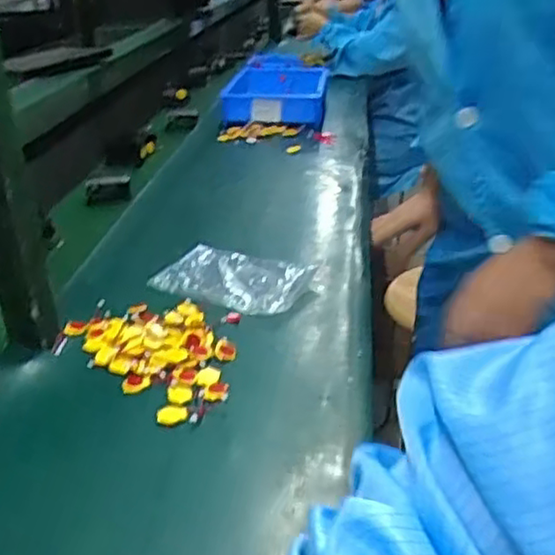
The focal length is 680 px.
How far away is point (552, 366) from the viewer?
269 mm

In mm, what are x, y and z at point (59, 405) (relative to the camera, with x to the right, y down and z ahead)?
(-195, 115, 602)

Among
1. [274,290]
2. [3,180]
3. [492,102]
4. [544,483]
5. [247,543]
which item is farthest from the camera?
[274,290]

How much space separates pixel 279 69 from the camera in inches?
68.11

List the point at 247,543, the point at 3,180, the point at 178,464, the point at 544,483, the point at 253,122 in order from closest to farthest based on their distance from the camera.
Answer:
1. the point at 544,483
2. the point at 247,543
3. the point at 178,464
4. the point at 3,180
5. the point at 253,122

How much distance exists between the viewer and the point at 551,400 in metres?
0.262

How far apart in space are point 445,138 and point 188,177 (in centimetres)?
47.2

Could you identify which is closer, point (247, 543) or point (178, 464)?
point (247, 543)

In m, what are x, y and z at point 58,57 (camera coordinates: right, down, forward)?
(-0.802, -0.805, 2.464)

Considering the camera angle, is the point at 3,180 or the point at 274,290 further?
the point at 274,290

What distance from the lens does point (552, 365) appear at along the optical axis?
26.9 centimetres

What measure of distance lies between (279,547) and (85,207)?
775 mm

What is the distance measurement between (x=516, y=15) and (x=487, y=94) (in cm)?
7.8

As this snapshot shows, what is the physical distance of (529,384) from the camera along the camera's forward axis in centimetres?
27.2

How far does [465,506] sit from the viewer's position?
274mm

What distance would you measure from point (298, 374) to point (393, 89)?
157.4 cm

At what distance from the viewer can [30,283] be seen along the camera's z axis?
2.122ft

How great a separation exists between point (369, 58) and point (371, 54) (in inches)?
0.50

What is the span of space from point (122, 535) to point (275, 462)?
13.0cm

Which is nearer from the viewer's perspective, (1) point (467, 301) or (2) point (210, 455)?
(2) point (210, 455)

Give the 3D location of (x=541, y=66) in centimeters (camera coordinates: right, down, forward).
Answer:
(24.2, -19.4, 64.3)

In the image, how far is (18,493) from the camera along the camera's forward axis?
0.516 m

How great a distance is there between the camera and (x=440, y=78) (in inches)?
29.41
